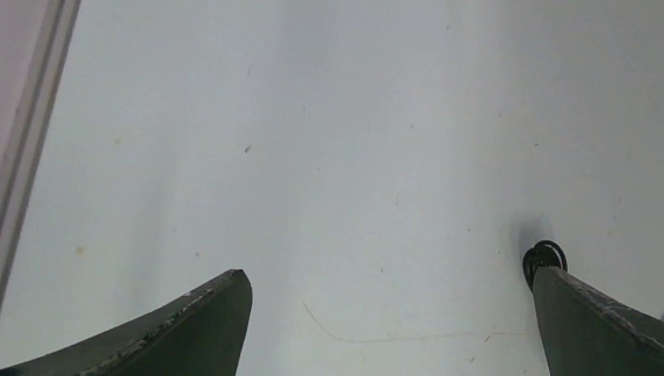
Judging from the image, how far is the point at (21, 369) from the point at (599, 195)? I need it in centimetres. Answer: 39.9
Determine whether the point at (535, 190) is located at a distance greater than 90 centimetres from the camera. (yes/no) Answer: No.
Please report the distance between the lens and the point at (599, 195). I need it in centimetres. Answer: 38.1
